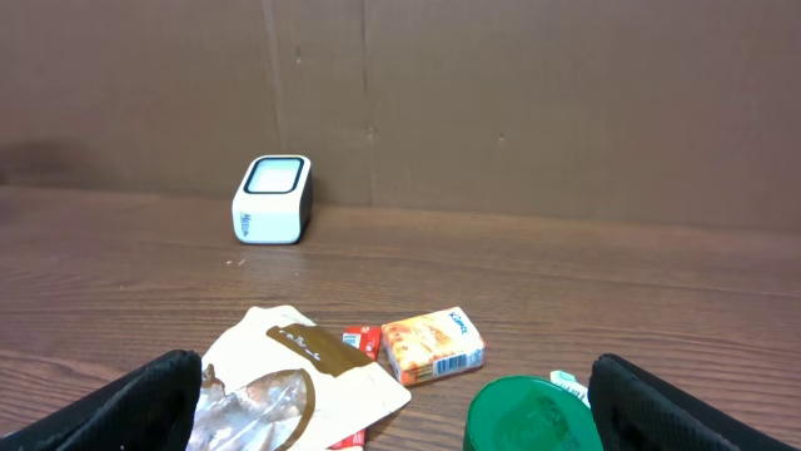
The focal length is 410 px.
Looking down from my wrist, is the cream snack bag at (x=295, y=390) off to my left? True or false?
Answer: True.
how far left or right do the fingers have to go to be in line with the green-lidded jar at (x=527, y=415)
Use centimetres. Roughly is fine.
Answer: right by 6
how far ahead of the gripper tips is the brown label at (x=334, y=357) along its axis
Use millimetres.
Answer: 172
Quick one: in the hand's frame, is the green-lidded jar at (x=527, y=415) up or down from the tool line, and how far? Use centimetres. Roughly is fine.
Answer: down by 10
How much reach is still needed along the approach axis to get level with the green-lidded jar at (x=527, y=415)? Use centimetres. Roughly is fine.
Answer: 7
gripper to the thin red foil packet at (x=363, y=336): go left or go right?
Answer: left
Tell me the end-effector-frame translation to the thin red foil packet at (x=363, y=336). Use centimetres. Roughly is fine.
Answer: left by 3, down by 17, forward by 22
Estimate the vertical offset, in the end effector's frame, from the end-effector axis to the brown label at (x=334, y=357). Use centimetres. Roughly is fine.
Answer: down by 15
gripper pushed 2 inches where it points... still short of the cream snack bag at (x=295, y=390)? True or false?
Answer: True.
